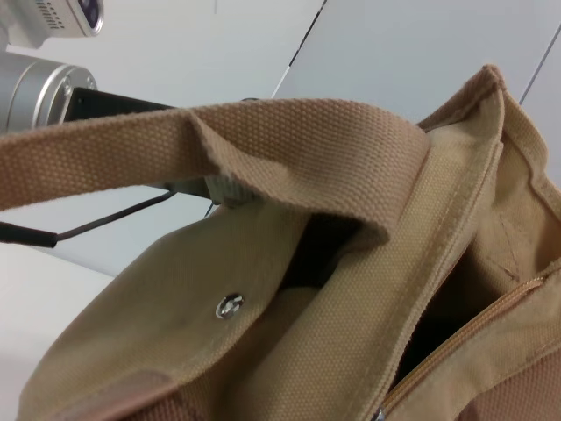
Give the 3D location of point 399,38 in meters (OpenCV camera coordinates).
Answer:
(0.157, -0.242, 0.745)

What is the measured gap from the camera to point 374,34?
77.5 cm

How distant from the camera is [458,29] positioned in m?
0.690

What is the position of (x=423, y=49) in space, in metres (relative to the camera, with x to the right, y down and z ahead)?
(0.183, -0.216, 0.713)

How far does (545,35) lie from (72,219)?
64.2cm

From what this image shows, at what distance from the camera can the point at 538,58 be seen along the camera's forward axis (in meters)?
0.614

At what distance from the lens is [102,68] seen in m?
0.689

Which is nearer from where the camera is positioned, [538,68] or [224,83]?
[538,68]

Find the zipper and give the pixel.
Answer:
(464,333)

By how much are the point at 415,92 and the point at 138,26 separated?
37.1 cm

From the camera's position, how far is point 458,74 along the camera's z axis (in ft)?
2.189

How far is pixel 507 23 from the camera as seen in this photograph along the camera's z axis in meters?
0.650

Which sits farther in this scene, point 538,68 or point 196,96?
point 196,96

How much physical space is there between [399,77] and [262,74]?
228 millimetres

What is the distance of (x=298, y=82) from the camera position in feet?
2.740

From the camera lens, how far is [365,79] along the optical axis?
75.4cm

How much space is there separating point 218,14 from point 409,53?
275 mm
